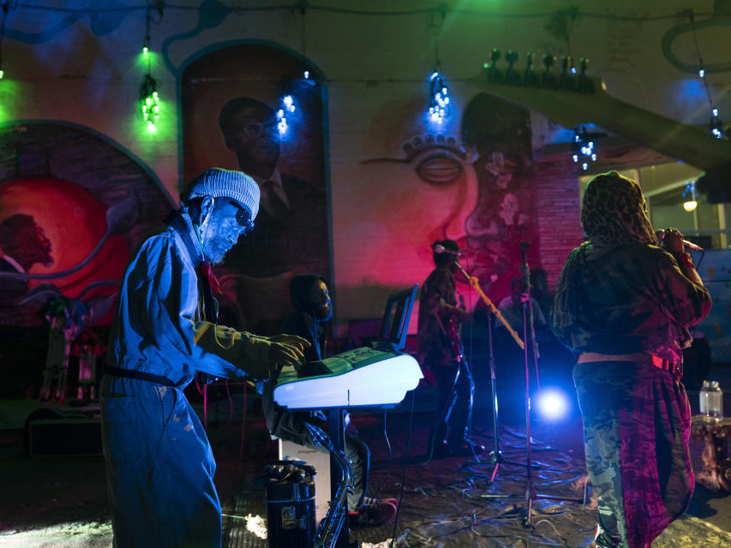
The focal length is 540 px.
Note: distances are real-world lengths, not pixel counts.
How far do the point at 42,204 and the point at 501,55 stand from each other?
375 inches

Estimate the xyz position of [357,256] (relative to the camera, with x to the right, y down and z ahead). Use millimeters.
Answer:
(-152, -339, 10515)

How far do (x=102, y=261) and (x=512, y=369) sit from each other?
7.73 m

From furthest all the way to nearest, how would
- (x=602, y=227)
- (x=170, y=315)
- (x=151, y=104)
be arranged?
(x=151, y=104)
(x=602, y=227)
(x=170, y=315)

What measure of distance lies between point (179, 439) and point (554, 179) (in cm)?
1034

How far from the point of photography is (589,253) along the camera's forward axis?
2783 mm

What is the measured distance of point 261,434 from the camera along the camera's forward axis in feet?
24.2

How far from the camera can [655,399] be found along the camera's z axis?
2602 mm

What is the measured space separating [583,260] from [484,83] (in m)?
9.10

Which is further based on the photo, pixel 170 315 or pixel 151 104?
pixel 151 104

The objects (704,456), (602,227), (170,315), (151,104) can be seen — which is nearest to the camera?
(170,315)

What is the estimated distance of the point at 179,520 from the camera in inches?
74.2

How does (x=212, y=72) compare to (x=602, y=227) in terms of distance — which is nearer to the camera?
(x=602, y=227)

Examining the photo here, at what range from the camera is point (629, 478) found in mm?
2562

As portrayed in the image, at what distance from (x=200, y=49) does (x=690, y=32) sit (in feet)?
33.1

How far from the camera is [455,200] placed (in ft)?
35.4

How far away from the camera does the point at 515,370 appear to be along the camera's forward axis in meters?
9.23

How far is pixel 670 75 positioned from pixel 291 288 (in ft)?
36.2

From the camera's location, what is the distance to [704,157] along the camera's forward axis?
11.5 meters

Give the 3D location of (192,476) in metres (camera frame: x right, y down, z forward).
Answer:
(-0.62, 0.72, 1.93)

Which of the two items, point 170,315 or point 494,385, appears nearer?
point 170,315

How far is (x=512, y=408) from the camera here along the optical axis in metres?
8.26

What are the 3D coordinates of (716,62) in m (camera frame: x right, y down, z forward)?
(7.38, -4.46, 11.61)
